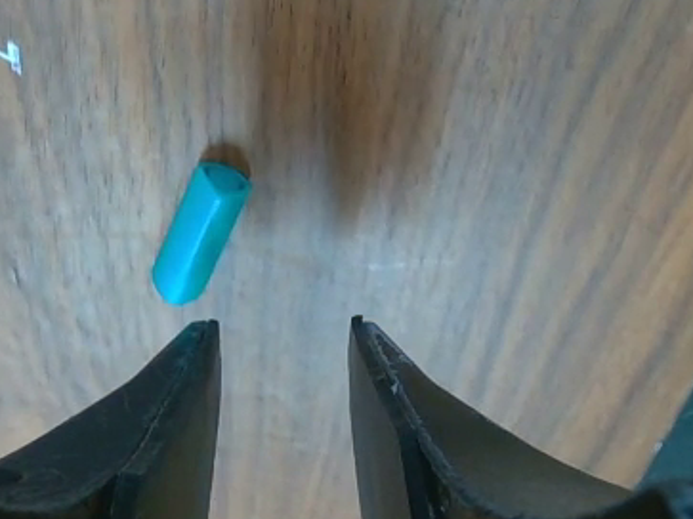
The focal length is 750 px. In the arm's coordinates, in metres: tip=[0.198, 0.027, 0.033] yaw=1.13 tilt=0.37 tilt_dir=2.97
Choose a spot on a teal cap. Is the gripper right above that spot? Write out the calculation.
Teal cap: at (218, 191)
Where the gripper would land: (295, 272)
Error right in the picture ~ -0.014 m
Error up in the picture ~ 0.025 m
Picture right, in the arm's axes = (cos(yaw), sin(yaw)) = (cos(1.13), sin(1.13)) = (0.427, 0.904)
Picture up, in the arm's axes = (-sin(yaw), cos(yaw)) = (-0.904, 0.427)
Move = error right * picture right + error up * picture up = -0.014 * (0.427, 0.904) + 0.025 * (-0.904, 0.427) = (-0.029, -0.002) m
Target = tip + move = (0.198, 0.027) + (-0.029, -0.002) = (0.169, 0.025) m
Length of the move = sqrt((-0.029)**2 + (-0.002)**2) = 0.029 m
Lined up (within 0.02 m)? 0.029 >= 0.02, so no
